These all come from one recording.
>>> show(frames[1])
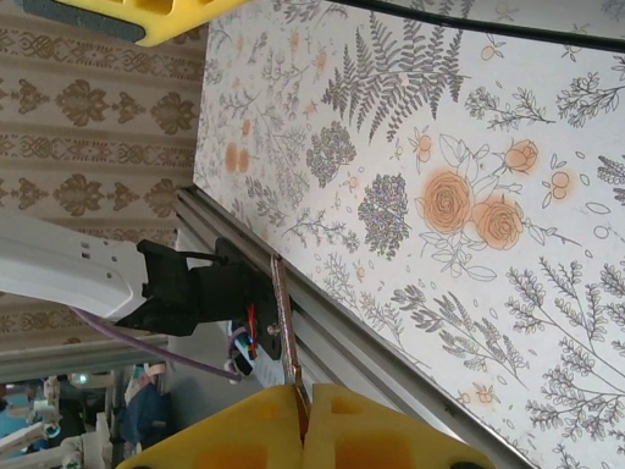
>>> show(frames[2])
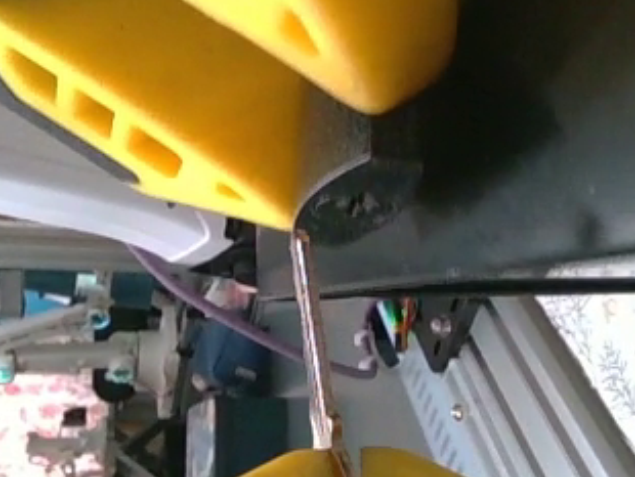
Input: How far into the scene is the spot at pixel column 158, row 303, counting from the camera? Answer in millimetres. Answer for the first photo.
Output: 458 mm
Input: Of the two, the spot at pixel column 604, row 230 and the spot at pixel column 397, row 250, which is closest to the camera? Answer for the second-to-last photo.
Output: the spot at pixel column 604, row 230
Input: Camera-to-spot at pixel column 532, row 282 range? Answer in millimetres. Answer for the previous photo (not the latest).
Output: 255 mm
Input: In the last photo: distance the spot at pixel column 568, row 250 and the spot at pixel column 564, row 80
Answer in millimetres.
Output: 18 mm
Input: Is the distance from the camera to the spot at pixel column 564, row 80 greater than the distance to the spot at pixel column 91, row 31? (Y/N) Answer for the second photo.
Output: N
